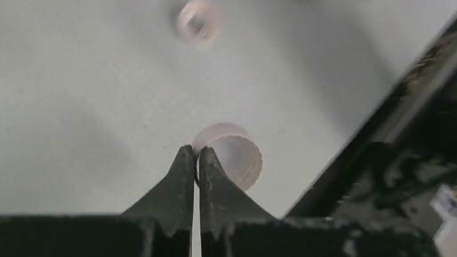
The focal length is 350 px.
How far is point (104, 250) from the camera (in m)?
0.03
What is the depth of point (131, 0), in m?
0.24
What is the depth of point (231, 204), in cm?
8.7
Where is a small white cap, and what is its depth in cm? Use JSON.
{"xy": [239, 154], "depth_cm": 14.8}
